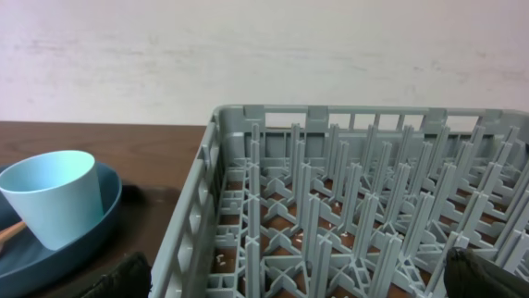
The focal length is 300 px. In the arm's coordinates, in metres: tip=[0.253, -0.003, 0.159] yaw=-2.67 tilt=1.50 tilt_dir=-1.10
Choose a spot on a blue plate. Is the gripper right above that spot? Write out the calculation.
Blue plate: pixel (32, 265)
Where the gripper would land: below the image
Offset right in the image: about -0.203 m
Offset up in the image: about 0.101 m
Image right, in the arm's axes = (cos(yaw), sin(yaw)) = (cos(-2.67), sin(-2.67)) = (-0.891, -0.454)
Image up, in the arm's axes = (-sin(yaw), cos(yaw)) = (0.454, -0.891)
Move = offset right * image right + offset up * image up = -0.203 * (-0.891, -0.454) + 0.101 * (0.454, -0.891) = (0.227, 0.002) m
Goal = tip + move = (0.253, -0.003) + (0.227, 0.002) = (0.480, -0.001) m
Length of the move = sqrt(0.227^2 + 0.002^2) = 0.227 m
Lined up (within 0.02 m)? 0.227 >= 0.02, so no
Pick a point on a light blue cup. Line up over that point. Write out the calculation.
Light blue cup: pixel (43, 204)
Where the gripper would land: below the image
Offset right in the image: about -0.218 m
Offset up in the image: about 0.146 m
Image right, in the arm's axes = (cos(yaw), sin(yaw)) = (cos(-2.67), sin(-2.67)) = (-0.891, -0.454)
Image up, in the arm's axes = (-sin(yaw), cos(yaw)) = (0.454, -0.891)
Move = offset right * image right + offset up * image up = -0.218 * (-0.891, -0.454) + 0.146 * (0.454, -0.891) = (0.261, -0.031) m
Goal = tip + move = (0.253, -0.003) + (0.261, -0.031) = (0.514, -0.034) m
Length of the move = sqrt(0.261^2 + (-0.031)^2) = 0.263 m
Already lined up (within 0.02 m)? 0.263 >= 0.02, so no
